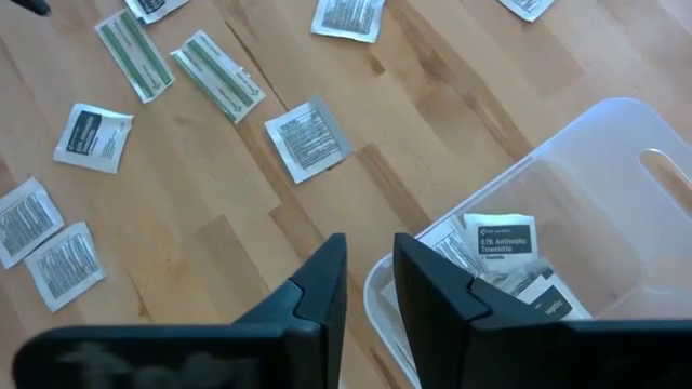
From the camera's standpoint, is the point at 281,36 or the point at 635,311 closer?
the point at 635,311

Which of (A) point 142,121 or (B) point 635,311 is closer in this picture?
(B) point 635,311

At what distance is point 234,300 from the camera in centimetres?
26.7

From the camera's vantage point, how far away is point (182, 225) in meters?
0.278

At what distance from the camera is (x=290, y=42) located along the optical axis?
0.983 feet

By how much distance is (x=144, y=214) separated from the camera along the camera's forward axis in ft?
0.922

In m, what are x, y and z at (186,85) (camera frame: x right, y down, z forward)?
(-0.134, -0.090, 0.297)

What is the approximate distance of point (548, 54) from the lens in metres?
0.287

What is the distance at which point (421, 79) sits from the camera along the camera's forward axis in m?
0.289

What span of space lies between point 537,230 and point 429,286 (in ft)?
0.747

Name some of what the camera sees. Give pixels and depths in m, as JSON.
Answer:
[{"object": "tub", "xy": [606, 195], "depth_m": 0.265}]

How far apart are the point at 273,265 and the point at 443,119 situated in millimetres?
177

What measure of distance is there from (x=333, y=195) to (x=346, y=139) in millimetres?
45

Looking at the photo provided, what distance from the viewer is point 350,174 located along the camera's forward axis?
279 millimetres

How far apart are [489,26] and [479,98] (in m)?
0.065

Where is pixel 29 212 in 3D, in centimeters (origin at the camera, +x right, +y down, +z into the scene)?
(-25.6, 1.7, 28.4)

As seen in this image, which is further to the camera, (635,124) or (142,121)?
(142,121)

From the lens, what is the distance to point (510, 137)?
0.277 metres
